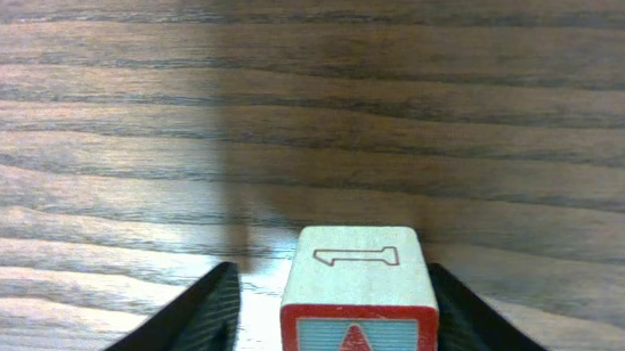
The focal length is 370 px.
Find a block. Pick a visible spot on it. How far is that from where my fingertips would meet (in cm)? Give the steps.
Where the fingertips would meet: at (322, 282), depth ≈ 9.5 cm
Block: at (358, 304), depth ≈ 6.6 cm
Forward = object depth - fingertip depth = 6.6 - 9.5 = -2.9 cm
Right of the fingertips ≈ 0.7 cm
Down from the fingertips ≈ -0.6 cm
Total distance = √(forward² + right² + down²) = √((-2.9)² + 0.7² + (-0.6)²) = 3.0 cm
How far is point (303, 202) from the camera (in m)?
0.094
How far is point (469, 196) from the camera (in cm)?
9.0
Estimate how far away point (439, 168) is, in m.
0.088
